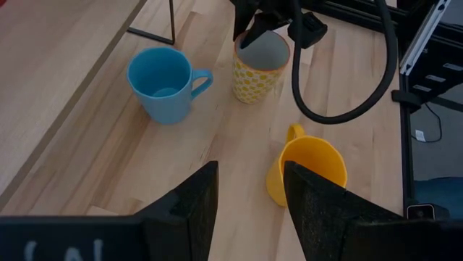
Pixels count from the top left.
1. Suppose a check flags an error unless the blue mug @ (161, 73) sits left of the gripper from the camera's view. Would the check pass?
yes
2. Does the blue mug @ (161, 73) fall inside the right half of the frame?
no
